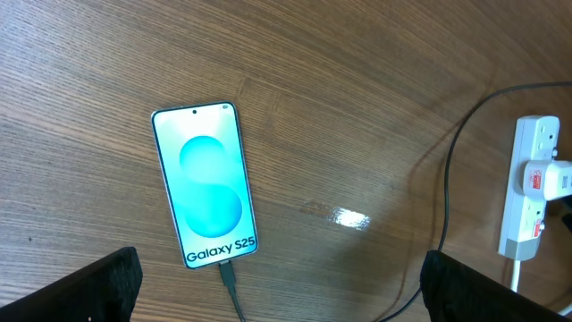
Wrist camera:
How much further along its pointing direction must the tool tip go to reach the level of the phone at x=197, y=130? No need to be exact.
About 6 in
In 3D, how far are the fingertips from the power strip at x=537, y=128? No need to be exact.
About 18 in
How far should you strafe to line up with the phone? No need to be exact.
Left by 3 in
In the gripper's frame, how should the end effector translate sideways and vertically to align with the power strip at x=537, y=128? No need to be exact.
Right by 13 in / down by 2 in
